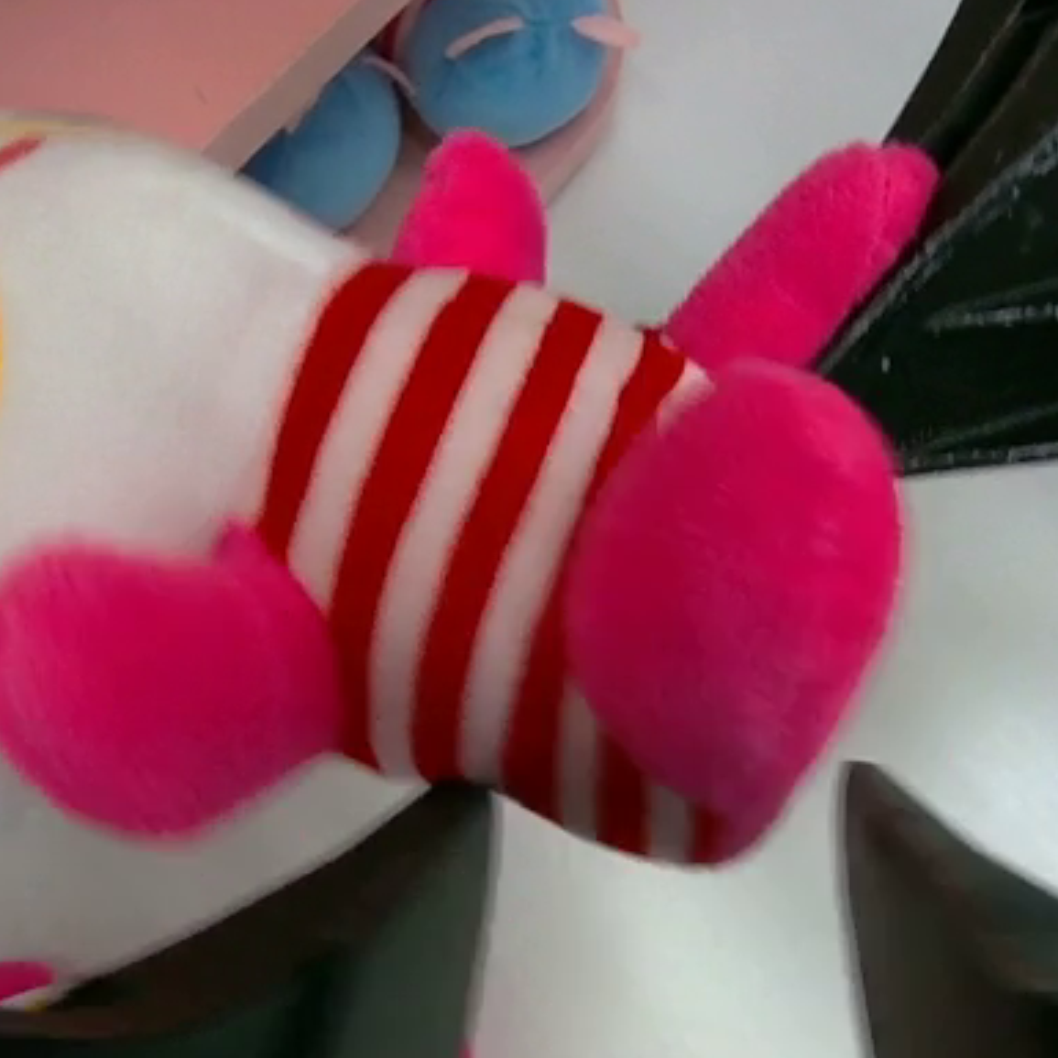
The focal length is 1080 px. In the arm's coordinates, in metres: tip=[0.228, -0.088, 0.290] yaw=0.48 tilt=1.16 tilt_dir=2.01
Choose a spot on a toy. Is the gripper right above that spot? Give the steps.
Toy: pixel (166, 496)
Going straight down, the gripper lands at: (661, 793)
Gap right in the image ~ -0.058 m
Gap up in the image ~ 0.027 m
Image right, in the arm's axes = (cos(yaw), sin(yaw)) = (cos(0.48), sin(0.48)) = (0.887, 0.462)
Image up, in the arm's axes = (-sin(yaw), cos(yaw)) = (-0.462, 0.887)
Move = gap right * image right + gap up * image up = -0.058 * (0.887, 0.462) + 0.027 * (-0.462, 0.887) = (-0.064, -0.003) m
Target = tip + move = (0.228, -0.088) + (-0.064, -0.003) = (0.164, -0.091) m
Length of the move = sqrt((-0.064)**2 + (-0.003)**2) = 0.064 m
Lined up (within 0.02 m)? 0.064 >= 0.02, so no
